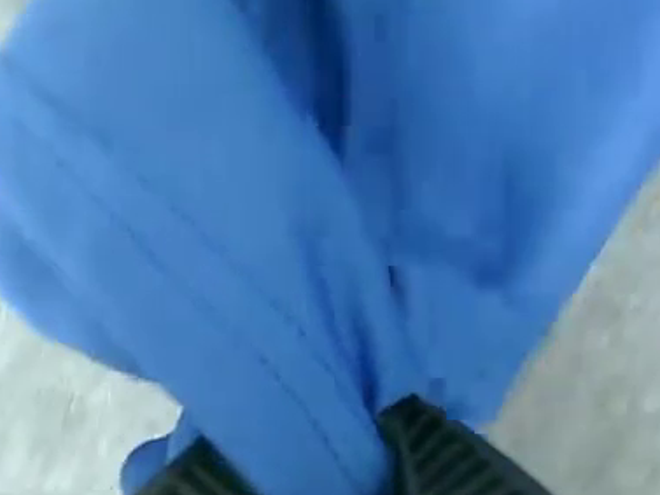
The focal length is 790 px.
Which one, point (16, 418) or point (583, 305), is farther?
point (16, 418)

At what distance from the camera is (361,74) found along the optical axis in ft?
0.562

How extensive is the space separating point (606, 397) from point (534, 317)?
36 millimetres

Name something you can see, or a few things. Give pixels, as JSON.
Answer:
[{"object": "bunched blue shirt", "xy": [356, 196]}]

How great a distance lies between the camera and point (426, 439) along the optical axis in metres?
0.114

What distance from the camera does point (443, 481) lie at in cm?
10.4

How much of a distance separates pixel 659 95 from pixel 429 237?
5.6 centimetres

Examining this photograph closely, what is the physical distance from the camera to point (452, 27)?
16.9cm

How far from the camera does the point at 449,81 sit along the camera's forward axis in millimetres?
170

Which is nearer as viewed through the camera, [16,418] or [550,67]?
[550,67]

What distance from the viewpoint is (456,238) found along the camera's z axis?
0.172m

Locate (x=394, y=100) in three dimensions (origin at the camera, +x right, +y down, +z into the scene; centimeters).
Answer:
(1.4, -3.2, 17.3)

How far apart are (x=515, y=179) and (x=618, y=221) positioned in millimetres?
32

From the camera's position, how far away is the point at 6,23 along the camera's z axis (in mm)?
203

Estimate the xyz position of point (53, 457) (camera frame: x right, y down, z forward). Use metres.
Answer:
(-0.075, 0.057, 0.220)

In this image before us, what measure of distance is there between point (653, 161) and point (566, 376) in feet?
0.189

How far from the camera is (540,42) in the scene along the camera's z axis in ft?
0.543

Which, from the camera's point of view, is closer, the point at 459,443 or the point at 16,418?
the point at 459,443
